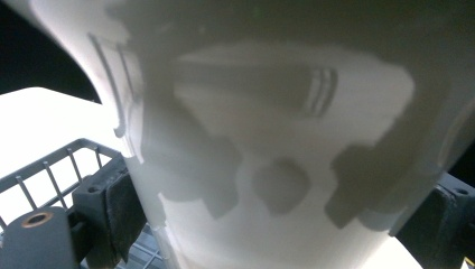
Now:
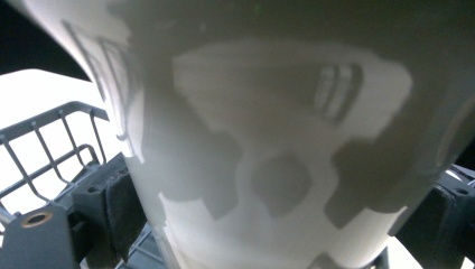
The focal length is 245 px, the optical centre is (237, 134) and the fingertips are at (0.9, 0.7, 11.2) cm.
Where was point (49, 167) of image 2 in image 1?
[56, 200]
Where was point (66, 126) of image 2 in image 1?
[73, 161]
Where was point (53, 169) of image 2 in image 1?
[59, 201]
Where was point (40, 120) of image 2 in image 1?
[51, 159]
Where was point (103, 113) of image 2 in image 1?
[107, 151]
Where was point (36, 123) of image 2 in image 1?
[47, 162]
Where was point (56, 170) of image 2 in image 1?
[62, 202]
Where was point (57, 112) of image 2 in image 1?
[66, 150]
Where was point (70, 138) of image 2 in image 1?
[76, 172]
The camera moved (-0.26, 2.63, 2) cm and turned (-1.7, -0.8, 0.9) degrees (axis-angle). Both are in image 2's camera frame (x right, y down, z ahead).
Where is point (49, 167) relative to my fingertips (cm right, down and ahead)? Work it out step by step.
Match in image 1: (56, 200)
Lens distortion: small
Without the rotation = (56, 200) rotated by (1.7, 0.8, -0.9) degrees = (64, 194)
Disparity in y = 194 - 167 = 27 px
Pixels from centre = 194 - 134 = 60 px
Depth = (focal length * move down - pixels from centre * move ahead) / disparity = (245 * 2.63 - 60 * 2) / 27 = (644.35 - 120) / 27 = 524.35 / 27 = 19.4 cm
Right of the camera = (x - centre x) * depth / focal length = (49 - 237) * 19.4 / 245 = -14.9 cm
Down from the camera = (y - centre y) * depth / focal length = (167 - 134) * 19.4 / 245 = 2.6 cm
From the fingertips = (right, down, depth) - fingertips = (-14.9, 2.6, 19.4) - (0.9, 0.7, 11.2) = (-15.8, 1.9, 8.2) cm
Would the fingertips close on that exact spot? no
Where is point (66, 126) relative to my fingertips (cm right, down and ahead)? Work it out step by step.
Match in image 1: (73, 161)
Lens distortion: small
Without the rotation = (73, 161) rotated by (1.7, 0.8, -0.9) degrees = (79, 156)
Disparity in y = 156 - 126 = 30 px
Pixels from centre = 156 - 134 = 22 px
Depth = (focal length * move down - pixels from centre * move ahead) / disparity = (245 * 2.63 - 22 * 2) / 30 = (644.35 - 44) / 30 = 600.35 / 30 = 20.0 cm
Right of the camera = (x - centre x) * depth / focal length = (66 - 237) * 20.0 / 245 = -14.0 cm
Down from the camera = (y - centre y) * depth / focal length = (126 - 134) * 20.0 / 245 = -0.7 cm
From the fingertips = (right, down, depth) - fingertips = (-14.0, -0.7, 20.0) - (0.9, 0.7, 11.2) = (-14.9, -1.4, 8.8) cm
Would the fingertips close on that exact spot? no
